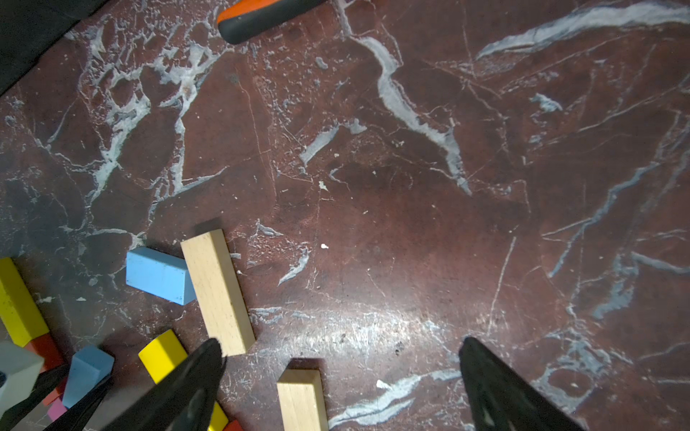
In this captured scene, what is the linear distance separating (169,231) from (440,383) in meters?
0.238

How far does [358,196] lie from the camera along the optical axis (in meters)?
0.165

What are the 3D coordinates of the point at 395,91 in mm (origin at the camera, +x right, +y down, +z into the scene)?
(35, -71, 153)

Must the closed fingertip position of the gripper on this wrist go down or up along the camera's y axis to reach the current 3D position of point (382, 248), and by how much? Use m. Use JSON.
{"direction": "up", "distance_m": 0.028}

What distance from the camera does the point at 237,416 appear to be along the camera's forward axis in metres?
0.209

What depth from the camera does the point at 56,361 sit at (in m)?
0.255

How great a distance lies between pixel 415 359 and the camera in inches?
6.53

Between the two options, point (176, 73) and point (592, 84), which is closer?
point (592, 84)

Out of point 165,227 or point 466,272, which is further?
point 165,227

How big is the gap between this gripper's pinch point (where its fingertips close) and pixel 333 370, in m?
0.106

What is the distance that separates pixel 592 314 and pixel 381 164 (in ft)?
0.476

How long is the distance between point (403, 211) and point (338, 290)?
0.070m

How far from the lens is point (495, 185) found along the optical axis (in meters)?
0.144

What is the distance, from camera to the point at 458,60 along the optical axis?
14.3 cm

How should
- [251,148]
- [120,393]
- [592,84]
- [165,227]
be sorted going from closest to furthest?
[592,84] → [251,148] → [165,227] → [120,393]

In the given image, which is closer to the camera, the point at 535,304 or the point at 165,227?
the point at 535,304

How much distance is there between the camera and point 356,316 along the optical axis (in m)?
0.173

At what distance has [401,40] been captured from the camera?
14.9 centimetres

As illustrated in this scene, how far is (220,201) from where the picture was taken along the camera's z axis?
19.2 centimetres

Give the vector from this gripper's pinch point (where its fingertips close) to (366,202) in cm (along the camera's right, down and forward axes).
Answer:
(1.8, -5.7, 6.9)

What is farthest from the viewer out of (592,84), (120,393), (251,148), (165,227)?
(120,393)

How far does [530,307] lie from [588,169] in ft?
0.261

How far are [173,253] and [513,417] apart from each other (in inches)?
9.43

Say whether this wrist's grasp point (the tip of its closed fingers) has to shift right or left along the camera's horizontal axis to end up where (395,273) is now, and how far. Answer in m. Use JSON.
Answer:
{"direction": "right", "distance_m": 0.037}

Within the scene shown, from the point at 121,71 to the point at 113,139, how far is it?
0.178 feet

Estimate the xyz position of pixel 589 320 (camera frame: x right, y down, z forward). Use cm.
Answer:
(14.4, 5.8, 13.9)

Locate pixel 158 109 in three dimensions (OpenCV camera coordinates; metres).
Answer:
(-0.149, -0.078, 0.199)
